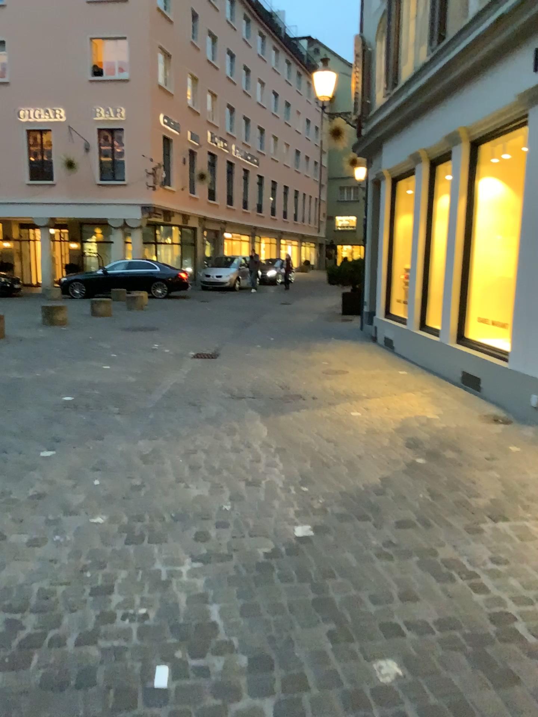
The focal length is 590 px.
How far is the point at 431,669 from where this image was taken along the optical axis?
191cm

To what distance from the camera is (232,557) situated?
104 inches

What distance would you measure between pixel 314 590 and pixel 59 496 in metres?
1.67

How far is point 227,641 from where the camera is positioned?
6.76 ft

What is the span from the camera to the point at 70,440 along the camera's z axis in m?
4.32

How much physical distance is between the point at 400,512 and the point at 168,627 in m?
1.43

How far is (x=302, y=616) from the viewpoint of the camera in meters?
2.21

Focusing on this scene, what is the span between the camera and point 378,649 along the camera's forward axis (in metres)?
2.01

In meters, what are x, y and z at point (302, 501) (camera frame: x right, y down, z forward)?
(0.19, 0.83, 3.25)

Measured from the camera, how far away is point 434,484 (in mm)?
3477

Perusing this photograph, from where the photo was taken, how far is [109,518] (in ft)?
10.0

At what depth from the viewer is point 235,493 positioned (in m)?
3.37

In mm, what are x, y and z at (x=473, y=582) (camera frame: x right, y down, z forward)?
(843, 951, 2428)

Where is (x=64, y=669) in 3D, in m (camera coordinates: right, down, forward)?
(-0.65, 1.03, 1.91)

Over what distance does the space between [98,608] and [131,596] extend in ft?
0.44
